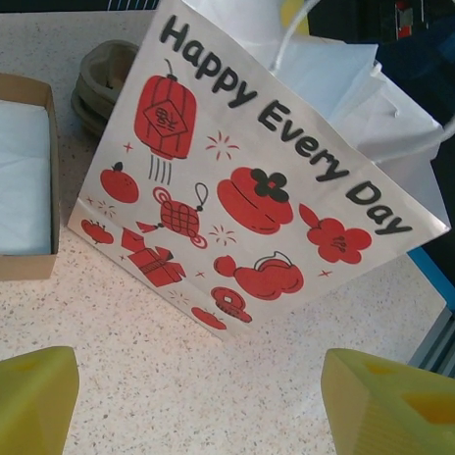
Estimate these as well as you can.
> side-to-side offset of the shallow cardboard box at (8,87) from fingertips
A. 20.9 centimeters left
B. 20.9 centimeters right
A. 20.9 centimeters left
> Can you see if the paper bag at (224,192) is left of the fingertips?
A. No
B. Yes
A. No
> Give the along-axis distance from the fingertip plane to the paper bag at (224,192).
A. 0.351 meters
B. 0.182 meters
B. 0.182 meters
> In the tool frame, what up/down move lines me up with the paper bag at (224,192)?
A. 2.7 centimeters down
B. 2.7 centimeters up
A. 2.7 centimeters down
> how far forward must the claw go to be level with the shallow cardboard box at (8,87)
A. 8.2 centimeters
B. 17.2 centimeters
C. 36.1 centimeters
C. 36.1 centimeters
